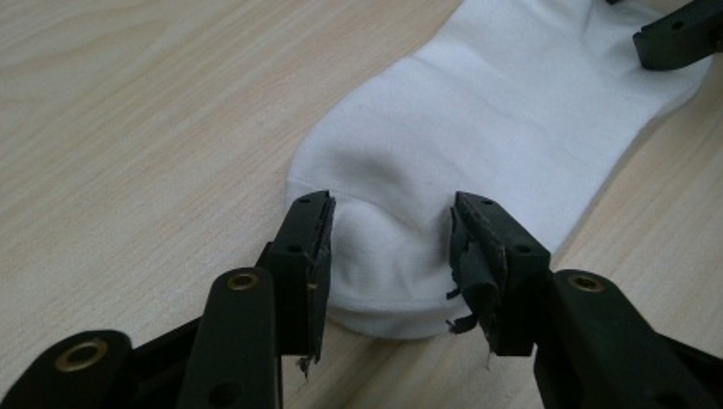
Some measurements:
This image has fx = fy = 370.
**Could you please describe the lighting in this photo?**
Dim and soft

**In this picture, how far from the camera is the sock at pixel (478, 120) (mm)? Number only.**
126

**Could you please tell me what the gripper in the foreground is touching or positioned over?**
A white sock

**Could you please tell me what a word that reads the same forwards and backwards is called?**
It is called a palindrome.

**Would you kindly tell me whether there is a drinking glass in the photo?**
No, there is no drinking glass in view.

